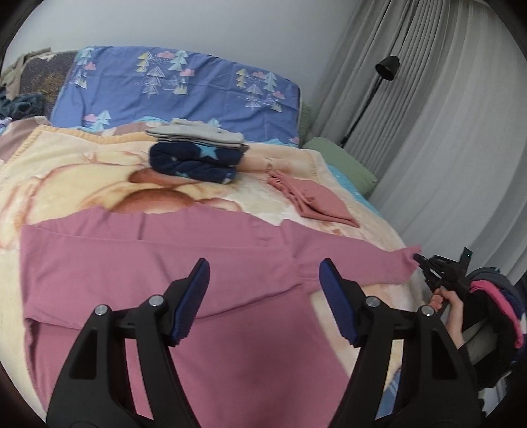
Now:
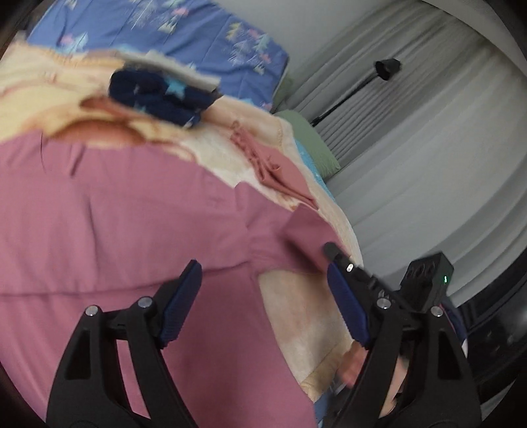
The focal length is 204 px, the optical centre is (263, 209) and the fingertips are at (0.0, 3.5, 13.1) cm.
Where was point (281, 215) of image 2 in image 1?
[325, 241]
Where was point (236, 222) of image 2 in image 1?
[285, 254]
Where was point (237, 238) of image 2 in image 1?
[288, 267]
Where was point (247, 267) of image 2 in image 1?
[299, 289]
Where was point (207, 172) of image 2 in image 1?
[252, 217]
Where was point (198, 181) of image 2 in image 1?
[246, 227]
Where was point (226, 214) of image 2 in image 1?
[275, 249]
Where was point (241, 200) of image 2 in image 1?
[286, 235]
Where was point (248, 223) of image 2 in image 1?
[295, 253]
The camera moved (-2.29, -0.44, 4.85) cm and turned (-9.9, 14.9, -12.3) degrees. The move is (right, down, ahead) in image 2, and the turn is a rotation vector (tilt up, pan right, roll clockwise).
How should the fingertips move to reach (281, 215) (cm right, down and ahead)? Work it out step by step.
In image 1: (325, 241)
Lens distortion: too large to triangulate
Depth ≈ 35.7 cm
Right of the camera = (x - centre x) · depth / focal length = (281 - 263) · 35.7 / 204 = 3.1 cm
Down from the camera = (y - centre y) · depth / focal length = (215 - 209) · 35.7 / 204 = 1.1 cm
From the fingertips = (right, down, depth) - fingertips = (3.1, 1.1, 35.7) - (0.0, 3.5, 13.1) = (3.1, -2.4, 22.6) cm
Between the fingers? no
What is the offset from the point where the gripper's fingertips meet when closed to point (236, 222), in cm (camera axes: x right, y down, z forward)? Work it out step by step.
In image 1: (285, 254)
Lens distortion: small
Corrected for the turn = (285, 254) rotated by (9.9, -14.9, 12.3) degrees = (226, 216)
Shift in x = 226 - 236 = -10 px
Pixels from centre = 226 - 263 = -37 px
Depth = (focal length · move right - pixels from centre · move ahead) / shift = (204 · (-2.29) - (-37) · 4.85) / (-10) = (-467.16 - (-179.45)) / (-10) = -287.71 / (-10) = 28.8 cm
Right of the camera = (x - centre x) · depth / focal length = (236 - 263) · 28.8 / 204 = -3.8 cm
Down from the camera = (y - centre y) · depth / focal length = (222 - 209) · 28.8 / 204 = 1.8 cm
From the fingertips = (right, down, depth) - fingertips = (-3.8, 1.8, 28.8) - (0.0, 3.5, 13.1) = (-3.8, -1.7, 15.7) cm
Between the fingers? no
